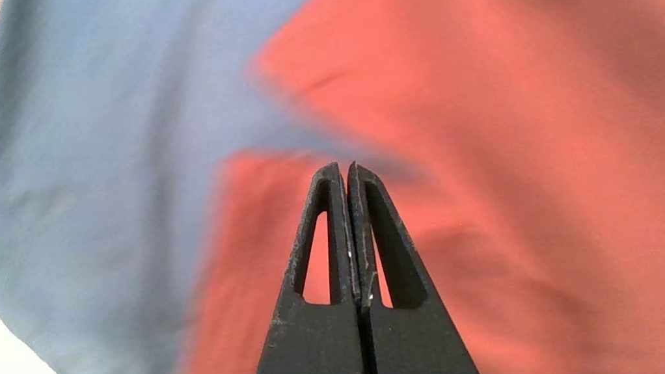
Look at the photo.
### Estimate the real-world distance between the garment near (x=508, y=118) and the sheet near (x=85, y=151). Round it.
27 centimeters

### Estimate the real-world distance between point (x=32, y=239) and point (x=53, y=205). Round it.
3 centimeters

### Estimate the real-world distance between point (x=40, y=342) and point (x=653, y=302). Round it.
37 centimeters

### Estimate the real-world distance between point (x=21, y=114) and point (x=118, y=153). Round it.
9 centimeters

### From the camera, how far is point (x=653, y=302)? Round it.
18 centimeters

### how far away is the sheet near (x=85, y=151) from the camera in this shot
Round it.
29 centimeters

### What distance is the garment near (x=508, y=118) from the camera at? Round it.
20 centimeters

